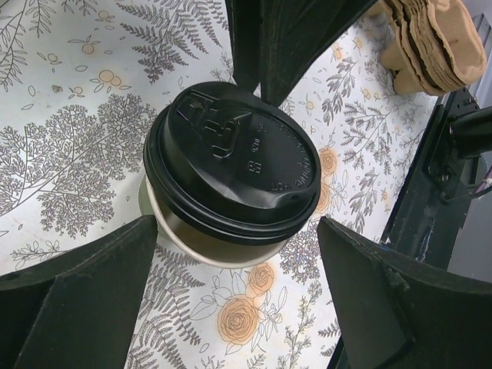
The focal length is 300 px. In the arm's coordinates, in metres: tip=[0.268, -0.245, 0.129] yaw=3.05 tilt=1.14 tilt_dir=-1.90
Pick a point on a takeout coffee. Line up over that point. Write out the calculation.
Takeout coffee: at (229, 187)
Where the gripper would land: (237, 223)
Gap right in the picture: about -0.017 m
Gap up in the picture: about 0.011 m
Picture right, in the arm's axes = (cos(yaw), sin(yaw)) = (cos(3.05), sin(3.05)) = (-0.996, 0.091)
Picture up, in the arm's axes = (-sin(yaw), cos(yaw)) = (-0.091, -0.996)
Move = gap right * picture right + gap up * picture up = -0.017 * (-0.996, 0.091) + 0.011 * (-0.091, -0.996) = (0.016, -0.013) m
Goal = tip + move = (0.268, -0.245) + (0.016, -0.013) = (0.284, -0.258) m
Distance to move = sqrt(0.016^2 + (-0.013)^2) = 0.021 m
Lined up before moving (within 0.02 m)? 0.021 >= 0.02, so no
